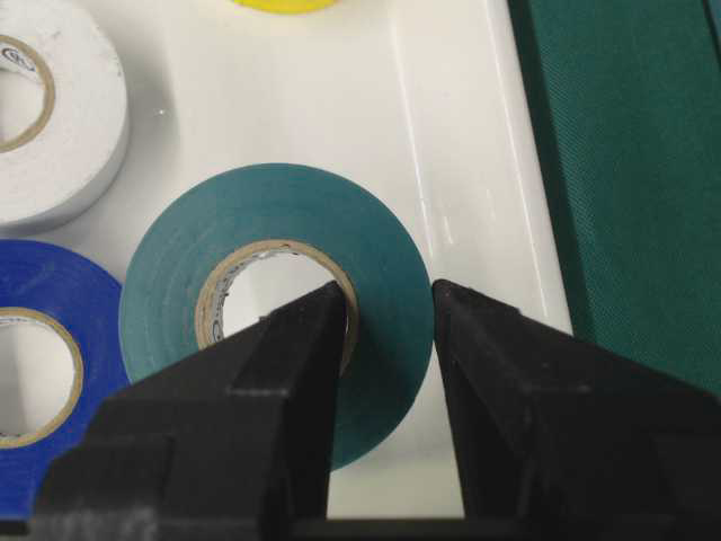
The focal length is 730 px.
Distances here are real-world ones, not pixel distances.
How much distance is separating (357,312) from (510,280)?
105mm

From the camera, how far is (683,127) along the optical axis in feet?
0.982

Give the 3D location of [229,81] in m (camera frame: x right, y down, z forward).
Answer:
(-0.043, -0.068, 0.250)

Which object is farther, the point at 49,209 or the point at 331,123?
the point at 331,123

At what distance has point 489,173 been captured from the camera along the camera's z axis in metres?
0.244

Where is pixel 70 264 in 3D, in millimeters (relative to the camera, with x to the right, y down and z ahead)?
(-81, -5, 207)

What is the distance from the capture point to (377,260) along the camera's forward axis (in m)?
0.143

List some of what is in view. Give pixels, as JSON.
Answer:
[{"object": "teal tape", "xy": [276, 306]}]

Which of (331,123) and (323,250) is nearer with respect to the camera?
(323,250)

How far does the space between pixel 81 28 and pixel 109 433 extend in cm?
17.7

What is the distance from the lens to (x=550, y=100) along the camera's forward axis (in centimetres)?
28.4

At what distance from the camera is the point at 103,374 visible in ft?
0.670

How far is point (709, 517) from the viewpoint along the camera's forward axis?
0.068 m

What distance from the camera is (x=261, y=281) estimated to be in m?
0.239

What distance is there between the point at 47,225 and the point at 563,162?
0.185 metres

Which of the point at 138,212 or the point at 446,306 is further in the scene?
the point at 138,212

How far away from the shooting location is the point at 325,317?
0.123m
